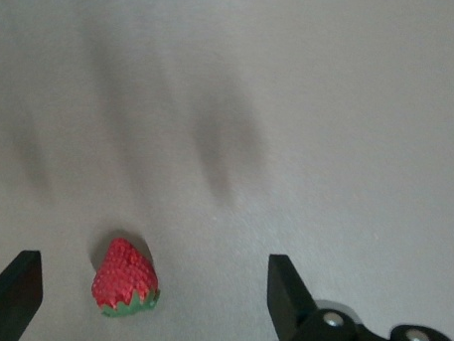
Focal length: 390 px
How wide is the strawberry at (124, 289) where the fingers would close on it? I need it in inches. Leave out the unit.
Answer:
1.3
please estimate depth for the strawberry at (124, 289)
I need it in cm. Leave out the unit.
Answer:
17.8
